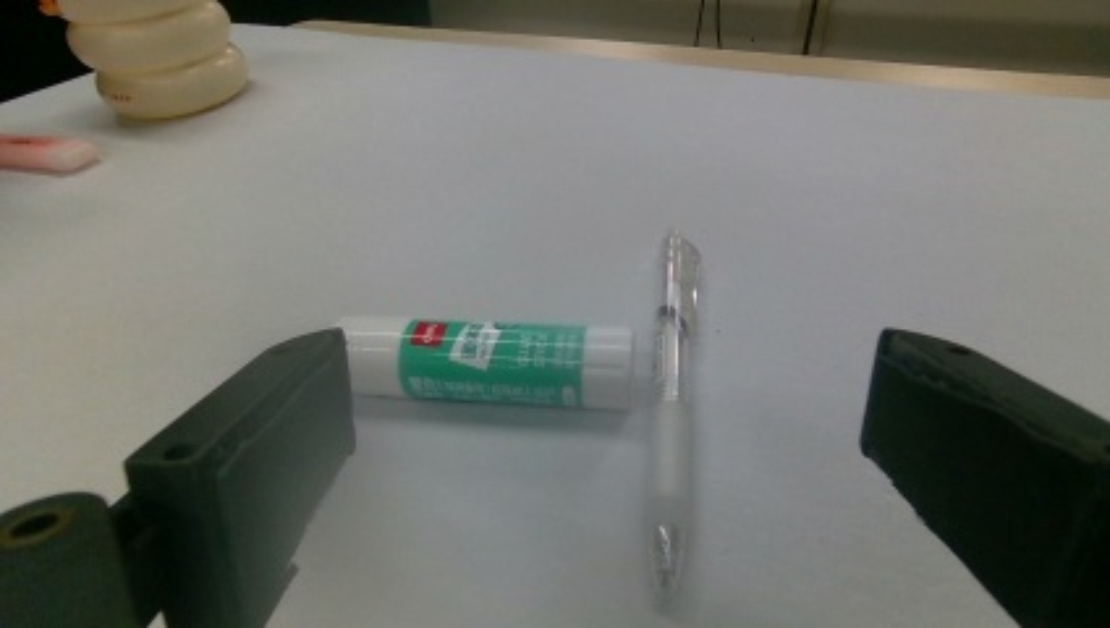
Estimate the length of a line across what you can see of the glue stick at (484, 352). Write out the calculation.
True size ≈ 2.4 cm
Edge pixels: (482, 401), (486, 323)
Size in the image = √((486 - 482)² + (401 - 323)²) = 78 px
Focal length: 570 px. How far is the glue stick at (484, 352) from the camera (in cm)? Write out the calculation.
Distance = focal length · true size / size in the image = 570 · 2.4 / 78 = 17.5 cm
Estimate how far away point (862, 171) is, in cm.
27.0
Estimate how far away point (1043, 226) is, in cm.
22.5
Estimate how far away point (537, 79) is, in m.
0.40
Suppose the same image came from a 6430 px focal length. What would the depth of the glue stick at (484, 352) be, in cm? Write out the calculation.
Distance = focal length · true size / size in the image = 6430 · 2.4 / 78 = 197.8 cm
